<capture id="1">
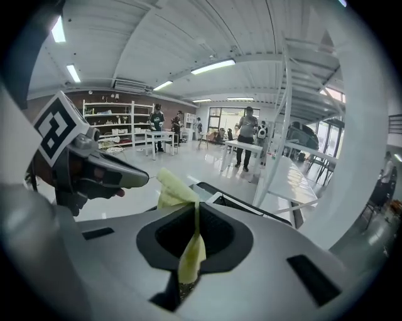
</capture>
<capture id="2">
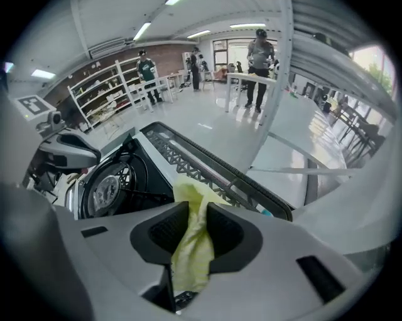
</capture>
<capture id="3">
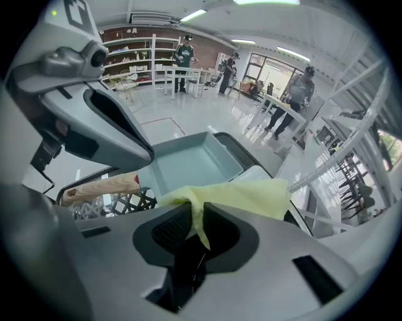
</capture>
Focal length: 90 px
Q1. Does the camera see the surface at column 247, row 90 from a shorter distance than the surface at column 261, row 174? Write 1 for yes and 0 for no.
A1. 0

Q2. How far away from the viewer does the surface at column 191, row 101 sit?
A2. The distance from the camera to the surface at column 191, row 101 comes out to 2.2 m.

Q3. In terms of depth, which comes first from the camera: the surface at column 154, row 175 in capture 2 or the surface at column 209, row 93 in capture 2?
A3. The surface at column 154, row 175 in capture 2 and the surface at column 209, row 93 in capture 2 differ in depth, and the closer of them is the surface at column 154, row 175 in capture 2.

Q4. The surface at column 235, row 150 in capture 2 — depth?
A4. In camera coordinates, the surface at column 235, row 150 in capture 2 has a depth of 1.2 m.

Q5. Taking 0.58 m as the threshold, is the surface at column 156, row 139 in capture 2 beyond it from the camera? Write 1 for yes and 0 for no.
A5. 0

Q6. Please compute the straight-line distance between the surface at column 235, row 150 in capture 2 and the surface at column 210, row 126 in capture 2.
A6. The surface at column 210, row 126 in capture 2 lies at a distance from the surface at column 235, row 150 in capture 2 of about 0.7 m.

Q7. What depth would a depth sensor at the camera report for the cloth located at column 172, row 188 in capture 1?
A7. The camera is separated from the cloth located at column 172, row 188 in capture 1 by 0.1 m.

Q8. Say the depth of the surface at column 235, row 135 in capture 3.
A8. Along the camera's viewing axis, the surface at column 235, row 135 in capture 3 is 1.6 m out.

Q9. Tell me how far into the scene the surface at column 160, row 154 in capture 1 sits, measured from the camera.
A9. Looking through the camera, the surface at column 160, row 154 in capture 1 is about 3.1 m away.

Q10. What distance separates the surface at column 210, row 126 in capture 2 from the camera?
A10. From where the picture was taken, the surface at column 210, row 126 in capture 2 is about 1.6 m away.

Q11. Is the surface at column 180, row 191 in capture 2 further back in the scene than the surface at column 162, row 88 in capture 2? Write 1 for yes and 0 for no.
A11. 0

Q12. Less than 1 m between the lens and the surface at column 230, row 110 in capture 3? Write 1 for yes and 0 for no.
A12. 0

